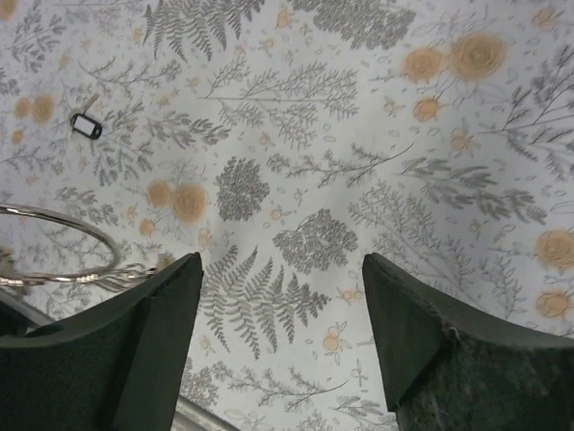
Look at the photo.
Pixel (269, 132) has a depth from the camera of 358 mm.
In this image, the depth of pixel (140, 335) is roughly 93 mm.
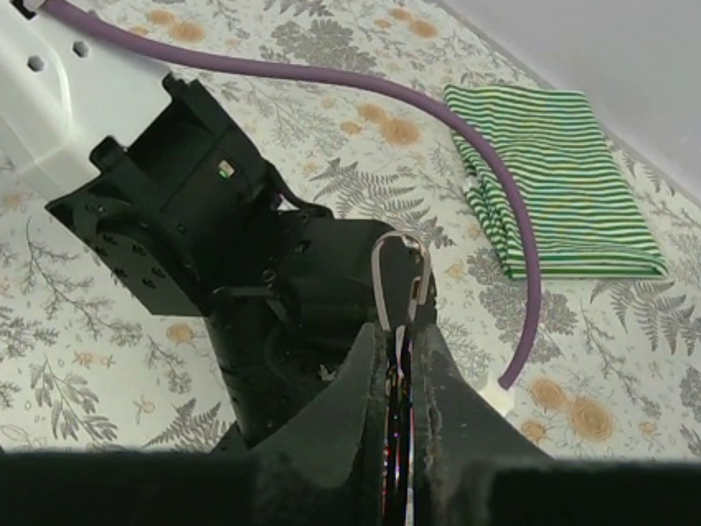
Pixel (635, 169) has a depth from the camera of 747 mm.
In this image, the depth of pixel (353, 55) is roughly 794 mm.
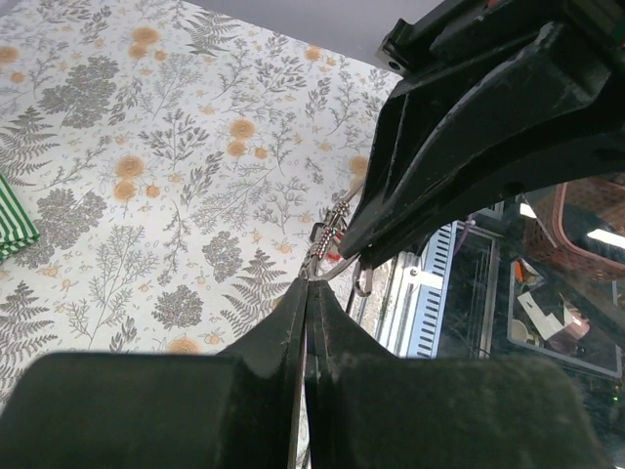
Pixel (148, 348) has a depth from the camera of 464 mm.
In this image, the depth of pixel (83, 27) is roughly 660 mm.
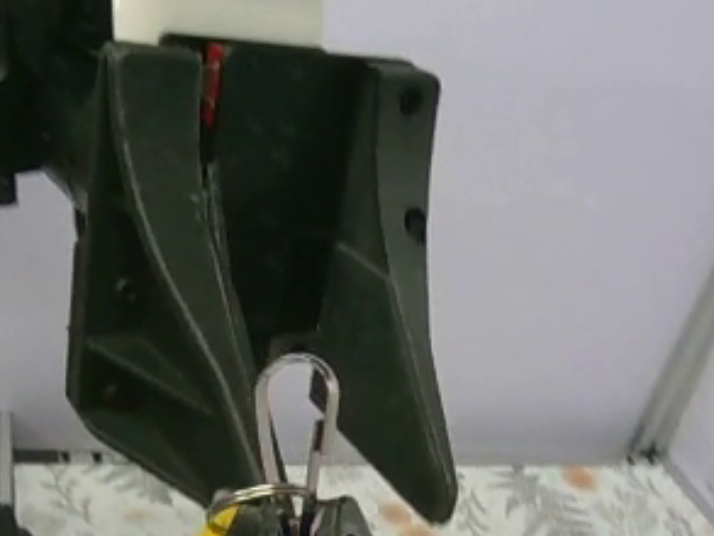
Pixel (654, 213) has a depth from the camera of 986 mm.
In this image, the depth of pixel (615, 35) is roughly 880 mm.
